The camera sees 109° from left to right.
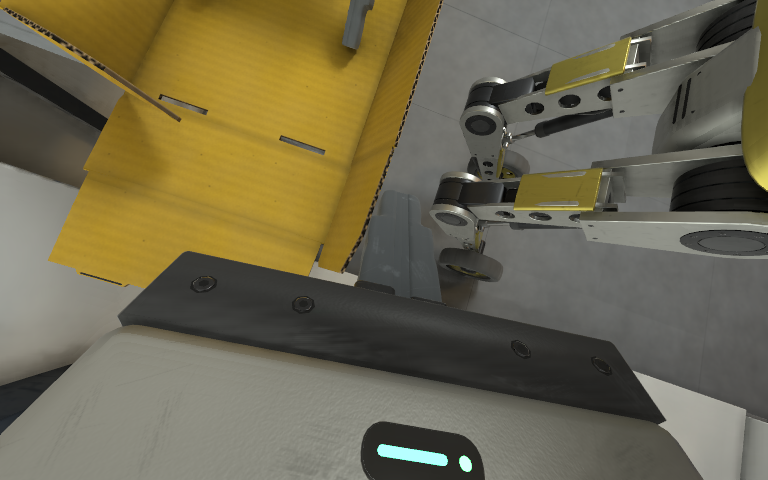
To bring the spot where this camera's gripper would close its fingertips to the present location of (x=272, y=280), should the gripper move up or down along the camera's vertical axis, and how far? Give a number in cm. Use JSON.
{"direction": "down", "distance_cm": 2.7}

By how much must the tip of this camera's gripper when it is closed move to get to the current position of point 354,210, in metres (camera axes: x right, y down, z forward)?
(-0.027, -0.002, 0.034)

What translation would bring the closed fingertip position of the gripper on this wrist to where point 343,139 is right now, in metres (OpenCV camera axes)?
(-0.040, -0.065, 0.074)

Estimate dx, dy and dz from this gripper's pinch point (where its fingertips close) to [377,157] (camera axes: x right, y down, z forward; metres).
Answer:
(-0.012, -0.038, 0.033)

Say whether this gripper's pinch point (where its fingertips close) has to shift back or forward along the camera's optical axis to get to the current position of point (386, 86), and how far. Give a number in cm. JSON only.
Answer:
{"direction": "forward", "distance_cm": 6.6}

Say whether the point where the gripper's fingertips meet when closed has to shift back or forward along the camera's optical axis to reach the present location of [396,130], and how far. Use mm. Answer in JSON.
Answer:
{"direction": "forward", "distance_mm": 23}

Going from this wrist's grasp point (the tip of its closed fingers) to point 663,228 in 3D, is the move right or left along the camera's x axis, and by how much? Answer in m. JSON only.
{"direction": "right", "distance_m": 0.344}

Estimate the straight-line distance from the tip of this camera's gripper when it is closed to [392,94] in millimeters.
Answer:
102

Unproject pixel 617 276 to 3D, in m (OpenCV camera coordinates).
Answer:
(0.943, 0.147, 1.116)

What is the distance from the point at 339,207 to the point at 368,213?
1.95 inches

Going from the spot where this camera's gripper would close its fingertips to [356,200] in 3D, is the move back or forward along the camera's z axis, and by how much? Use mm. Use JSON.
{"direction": "forward", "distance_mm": 37}

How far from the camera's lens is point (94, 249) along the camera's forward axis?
0.192 metres

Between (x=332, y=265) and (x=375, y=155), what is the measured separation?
0.080 metres

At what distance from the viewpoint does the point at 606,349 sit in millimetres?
70

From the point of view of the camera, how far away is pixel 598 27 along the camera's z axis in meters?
1.280

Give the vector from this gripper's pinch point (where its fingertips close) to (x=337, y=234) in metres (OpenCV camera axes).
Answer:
(-0.040, 0.014, 0.043)

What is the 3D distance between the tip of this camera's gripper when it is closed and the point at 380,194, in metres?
0.899

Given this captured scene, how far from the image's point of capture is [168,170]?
20.5 cm

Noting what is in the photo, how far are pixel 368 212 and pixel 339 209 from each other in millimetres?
48

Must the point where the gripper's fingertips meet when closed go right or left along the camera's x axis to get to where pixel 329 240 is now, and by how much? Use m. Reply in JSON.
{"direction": "left", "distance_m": 0.048}
